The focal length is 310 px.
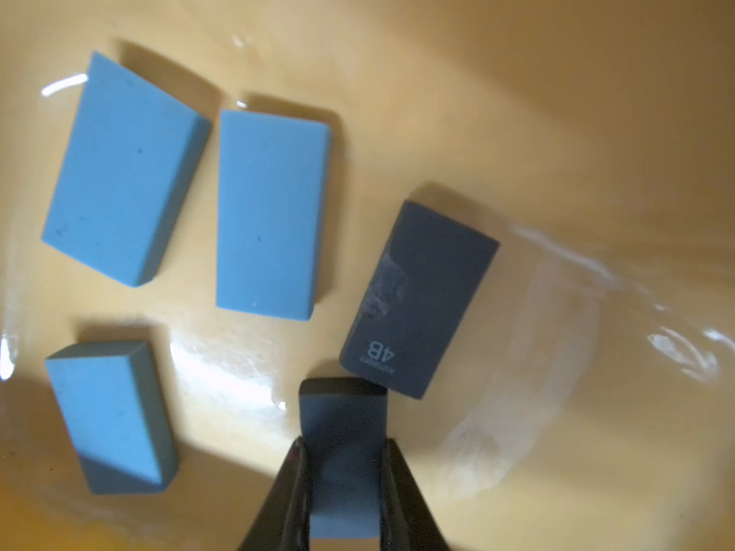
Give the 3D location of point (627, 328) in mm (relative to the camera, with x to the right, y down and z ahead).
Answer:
(69, 13, 87)

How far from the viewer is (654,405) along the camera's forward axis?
0.09 meters

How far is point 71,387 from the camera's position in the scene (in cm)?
7.7

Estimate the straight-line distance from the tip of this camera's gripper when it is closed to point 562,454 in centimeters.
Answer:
6.5

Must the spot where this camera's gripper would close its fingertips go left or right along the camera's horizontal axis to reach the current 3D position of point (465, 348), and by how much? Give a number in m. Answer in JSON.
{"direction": "right", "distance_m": 0.032}

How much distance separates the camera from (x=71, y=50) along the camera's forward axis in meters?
0.07

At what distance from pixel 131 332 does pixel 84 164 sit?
0.04 metres

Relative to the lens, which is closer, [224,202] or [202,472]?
[224,202]

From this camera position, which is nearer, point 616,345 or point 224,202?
point 224,202

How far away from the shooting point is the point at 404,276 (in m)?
0.07

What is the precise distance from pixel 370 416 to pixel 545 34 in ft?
0.32

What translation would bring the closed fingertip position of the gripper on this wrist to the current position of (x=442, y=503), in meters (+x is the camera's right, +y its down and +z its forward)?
(0.029, 0.017, 0.006)

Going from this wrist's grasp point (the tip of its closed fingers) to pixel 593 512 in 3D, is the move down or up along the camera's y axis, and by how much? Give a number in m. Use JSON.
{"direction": "down", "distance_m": 0.020}

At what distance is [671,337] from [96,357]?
6.03 inches

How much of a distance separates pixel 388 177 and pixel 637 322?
76 mm

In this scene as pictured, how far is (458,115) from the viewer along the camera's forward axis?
77 mm

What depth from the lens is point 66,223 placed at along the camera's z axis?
6.7cm

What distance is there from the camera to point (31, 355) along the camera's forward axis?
8.2 cm

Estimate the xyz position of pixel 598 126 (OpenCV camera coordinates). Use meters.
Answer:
(0.057, -0.034, 0.080)

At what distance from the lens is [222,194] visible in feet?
0.22

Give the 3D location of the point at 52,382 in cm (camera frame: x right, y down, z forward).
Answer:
(-8.4, 2.6, 7.7)

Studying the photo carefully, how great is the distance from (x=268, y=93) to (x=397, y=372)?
2.82 inches

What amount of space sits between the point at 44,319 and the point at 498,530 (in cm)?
15.0

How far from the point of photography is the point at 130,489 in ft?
0.28
